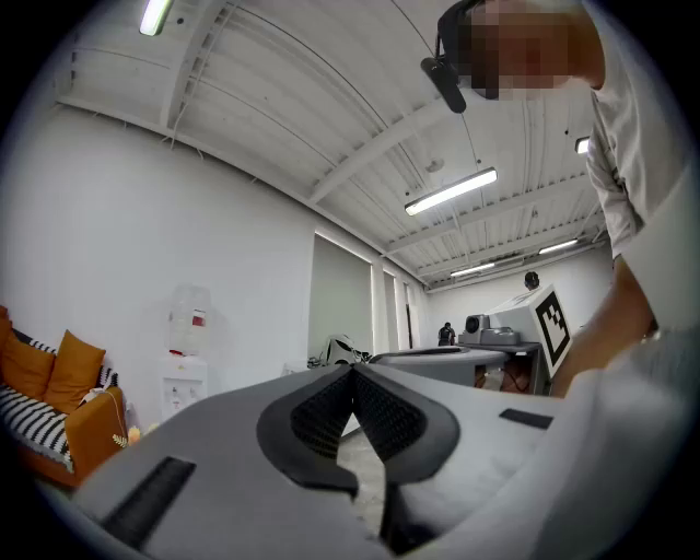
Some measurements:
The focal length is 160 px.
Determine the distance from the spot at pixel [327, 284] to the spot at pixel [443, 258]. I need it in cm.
About 336.1cm.
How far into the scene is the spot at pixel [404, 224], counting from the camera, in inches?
Roughly 112.9in.
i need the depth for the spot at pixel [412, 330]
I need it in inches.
Looks like 165.0in.
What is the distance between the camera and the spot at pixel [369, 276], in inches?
It's roughly 128.1in from the lens.
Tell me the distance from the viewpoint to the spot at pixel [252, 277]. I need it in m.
The spot at pixel [252, 277] sits about 1.464m away.
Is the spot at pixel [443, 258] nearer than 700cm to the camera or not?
Yes
